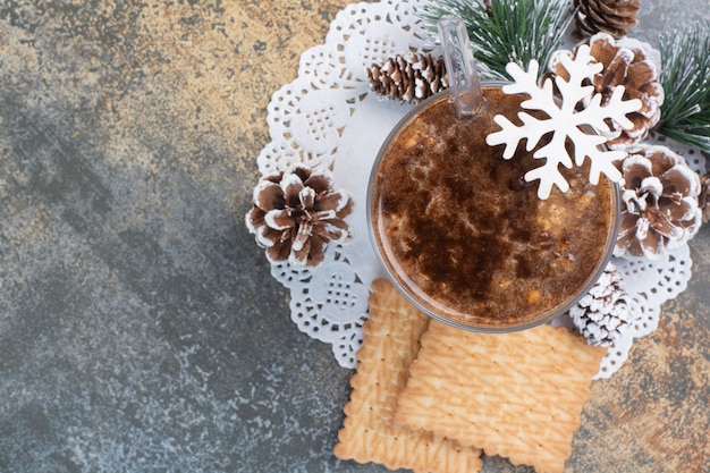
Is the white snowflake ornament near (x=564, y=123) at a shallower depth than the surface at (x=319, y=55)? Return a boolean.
True

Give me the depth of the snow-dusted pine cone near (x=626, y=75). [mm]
420 mm

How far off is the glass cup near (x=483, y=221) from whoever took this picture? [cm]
39.7 cm

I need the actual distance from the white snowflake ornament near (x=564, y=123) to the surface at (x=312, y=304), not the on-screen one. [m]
0.136 m

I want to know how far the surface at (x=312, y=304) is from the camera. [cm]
45.9 cm

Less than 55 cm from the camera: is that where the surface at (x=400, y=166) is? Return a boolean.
True

